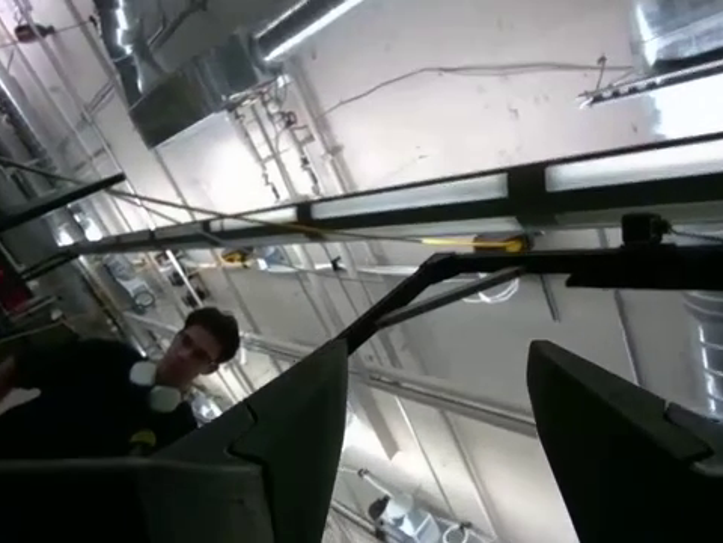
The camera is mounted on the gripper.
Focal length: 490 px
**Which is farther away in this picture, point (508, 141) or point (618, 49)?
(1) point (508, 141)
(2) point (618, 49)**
(1)

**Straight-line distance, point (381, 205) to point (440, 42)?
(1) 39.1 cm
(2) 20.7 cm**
(2)

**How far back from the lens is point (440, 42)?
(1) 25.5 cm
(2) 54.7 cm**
(2)

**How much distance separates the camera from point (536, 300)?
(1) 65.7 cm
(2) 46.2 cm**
(1)

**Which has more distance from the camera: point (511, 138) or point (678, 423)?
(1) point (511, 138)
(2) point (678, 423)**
(1)

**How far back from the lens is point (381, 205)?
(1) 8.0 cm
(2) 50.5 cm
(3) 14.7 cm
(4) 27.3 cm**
(2)

